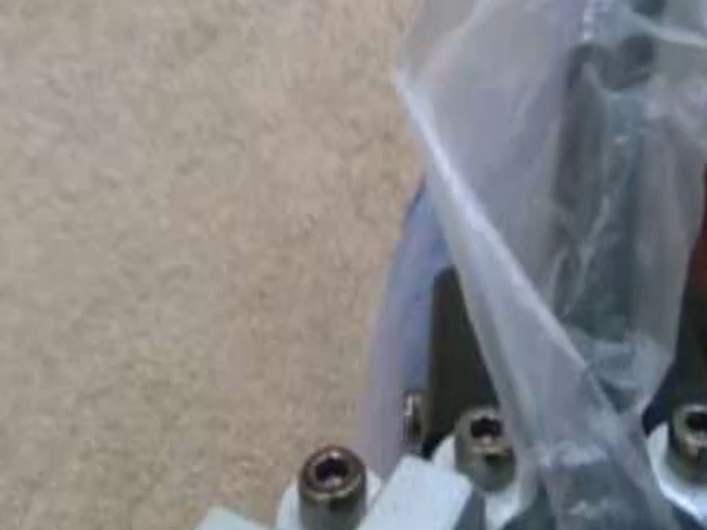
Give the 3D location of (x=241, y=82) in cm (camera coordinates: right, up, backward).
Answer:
(-5.2, 6.6, -38.3)

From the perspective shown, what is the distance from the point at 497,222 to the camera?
10.8 centimetres

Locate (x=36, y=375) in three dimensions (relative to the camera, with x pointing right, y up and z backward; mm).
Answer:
(-130, -34, -345)

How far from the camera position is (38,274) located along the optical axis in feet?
1.170

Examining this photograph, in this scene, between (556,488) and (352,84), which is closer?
(556,488)

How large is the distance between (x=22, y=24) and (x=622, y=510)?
369 mm

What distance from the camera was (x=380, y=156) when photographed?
37.4 centimetres

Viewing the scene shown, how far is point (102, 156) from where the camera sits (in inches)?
14.63

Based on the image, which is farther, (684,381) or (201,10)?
(201,10)

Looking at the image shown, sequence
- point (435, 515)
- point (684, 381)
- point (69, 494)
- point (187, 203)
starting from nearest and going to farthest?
point (435, 515)
point (684, 381)
point (69, 494)
point (187, 203)

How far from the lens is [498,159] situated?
0.110 m

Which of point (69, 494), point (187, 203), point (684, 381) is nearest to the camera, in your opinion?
point (684, 381)

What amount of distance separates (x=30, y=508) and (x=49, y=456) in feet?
0.053

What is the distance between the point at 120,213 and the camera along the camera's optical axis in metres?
0.364

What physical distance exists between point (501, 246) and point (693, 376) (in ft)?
0.102

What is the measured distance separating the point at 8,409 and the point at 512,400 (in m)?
0.293

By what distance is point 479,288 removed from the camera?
10.3 centimetres

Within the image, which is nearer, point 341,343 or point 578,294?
point 578,294

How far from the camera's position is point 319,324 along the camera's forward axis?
0.353 metres

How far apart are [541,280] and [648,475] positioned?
0.025m

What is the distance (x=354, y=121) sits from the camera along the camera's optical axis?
379 mm

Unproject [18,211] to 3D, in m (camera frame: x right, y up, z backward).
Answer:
(-0.145, 0.018, -0.364)

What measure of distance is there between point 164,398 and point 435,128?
0.252 meters
